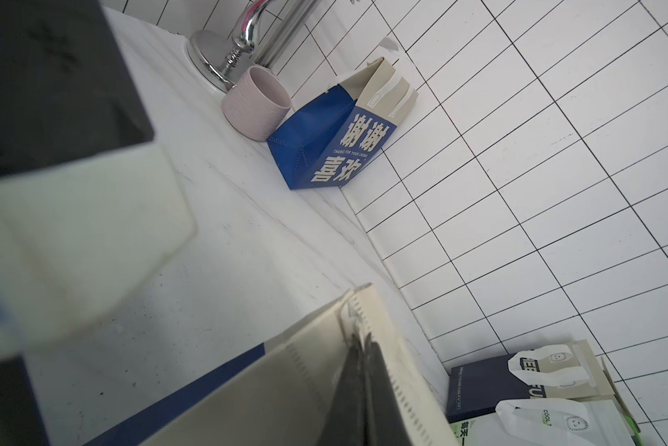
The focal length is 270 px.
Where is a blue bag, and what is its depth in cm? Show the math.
Location: (325, 143)
Edges: (284, 180), (400, 76)
Apparent span = sqrt((400 - 284)^2 + (180 - 76)^2) = 156 px
Actual span ≈ 27.8 cm
Depth = focal length * actual span / apparent span = 270 * 27.8 / 156 = 48.1 cm
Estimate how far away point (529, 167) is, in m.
0.534
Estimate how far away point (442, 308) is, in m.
0.646
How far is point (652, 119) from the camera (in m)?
0.451
